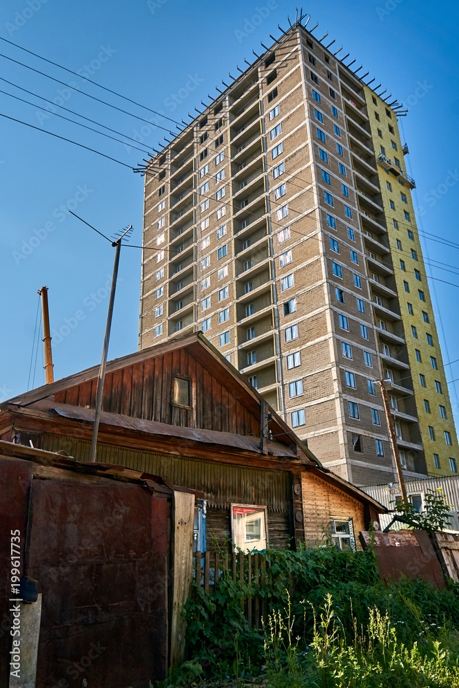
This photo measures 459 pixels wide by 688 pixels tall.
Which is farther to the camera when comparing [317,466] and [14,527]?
[317,466]

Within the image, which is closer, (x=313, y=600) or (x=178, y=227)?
(x=313, y=600)

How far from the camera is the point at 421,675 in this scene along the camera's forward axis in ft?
20.3

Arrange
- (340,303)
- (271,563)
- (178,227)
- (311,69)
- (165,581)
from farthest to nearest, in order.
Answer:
1. (178,227)
2. (311,69)
3. (340,303)
4. (271,563)
5. (165,581)

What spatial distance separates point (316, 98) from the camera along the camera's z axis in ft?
176

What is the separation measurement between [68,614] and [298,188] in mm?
48737

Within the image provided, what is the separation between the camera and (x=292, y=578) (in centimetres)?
903

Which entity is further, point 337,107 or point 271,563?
point 337,107

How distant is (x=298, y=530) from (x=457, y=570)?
170 inches

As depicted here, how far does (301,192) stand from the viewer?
163ft

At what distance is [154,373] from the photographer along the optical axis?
45.0ft

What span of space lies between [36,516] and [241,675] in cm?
364

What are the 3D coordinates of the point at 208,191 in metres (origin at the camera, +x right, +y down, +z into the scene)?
(-2.57, -18.67, 62.94)

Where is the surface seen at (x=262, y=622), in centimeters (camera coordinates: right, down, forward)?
(50, 424, 782)

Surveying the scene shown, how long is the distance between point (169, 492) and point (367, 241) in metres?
49.0

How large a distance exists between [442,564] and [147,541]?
9.59 metres

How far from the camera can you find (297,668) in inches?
263

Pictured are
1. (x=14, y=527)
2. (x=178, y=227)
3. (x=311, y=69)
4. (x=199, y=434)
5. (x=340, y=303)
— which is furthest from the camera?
(x=178, y=227)

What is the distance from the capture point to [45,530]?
5969 mm

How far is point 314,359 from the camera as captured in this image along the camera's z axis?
4353 cm

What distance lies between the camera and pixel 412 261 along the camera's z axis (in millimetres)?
56969

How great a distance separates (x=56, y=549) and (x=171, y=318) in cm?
5691

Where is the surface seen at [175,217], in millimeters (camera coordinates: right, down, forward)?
(-7215, -16957, 68625)
